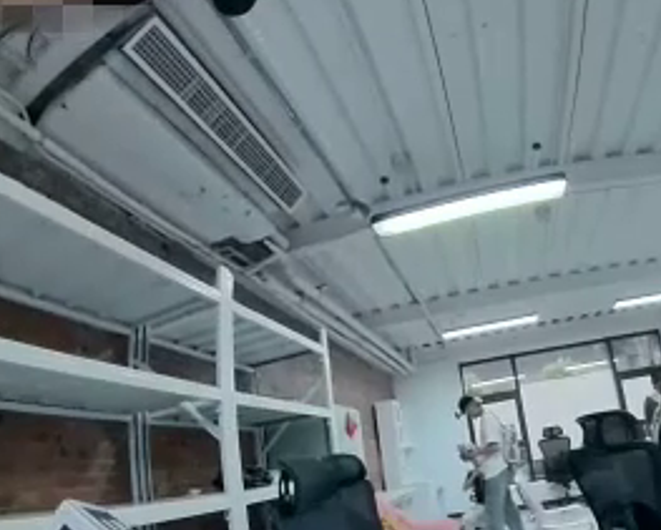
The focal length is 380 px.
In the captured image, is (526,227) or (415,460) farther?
(415,460)

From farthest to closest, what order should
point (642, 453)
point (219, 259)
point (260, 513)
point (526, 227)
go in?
point (526, 227) > point (219, 259) > point (260, 513) > point (642, 453)

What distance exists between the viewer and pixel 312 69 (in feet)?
5.88

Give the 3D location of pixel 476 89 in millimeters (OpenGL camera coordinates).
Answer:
(672, 920, -1859)

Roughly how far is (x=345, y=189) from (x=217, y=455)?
1.73 meters

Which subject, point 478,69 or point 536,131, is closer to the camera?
point 478,69

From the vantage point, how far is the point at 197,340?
6.586ft

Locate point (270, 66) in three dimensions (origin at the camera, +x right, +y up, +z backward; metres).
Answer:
(-0.267, 0.820, -1.636)

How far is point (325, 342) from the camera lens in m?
2.29

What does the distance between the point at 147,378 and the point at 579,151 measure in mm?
2534

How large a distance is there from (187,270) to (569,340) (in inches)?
164.54

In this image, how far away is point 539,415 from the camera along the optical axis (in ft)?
12.77

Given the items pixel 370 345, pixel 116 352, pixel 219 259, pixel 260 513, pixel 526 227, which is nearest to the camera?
pixel 116 352

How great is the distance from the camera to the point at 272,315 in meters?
3.08

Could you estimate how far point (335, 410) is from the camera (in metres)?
2.17

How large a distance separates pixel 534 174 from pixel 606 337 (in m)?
2.93

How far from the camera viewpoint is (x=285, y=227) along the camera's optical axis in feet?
9.29

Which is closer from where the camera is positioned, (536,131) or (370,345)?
(536,131)

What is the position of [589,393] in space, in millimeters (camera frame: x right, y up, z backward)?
(3148, -1418, -3740)

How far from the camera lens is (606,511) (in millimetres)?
1012

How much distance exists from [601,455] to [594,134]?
1.87 meters

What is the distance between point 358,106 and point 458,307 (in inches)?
100.23

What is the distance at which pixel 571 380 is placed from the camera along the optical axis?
12.778 ft
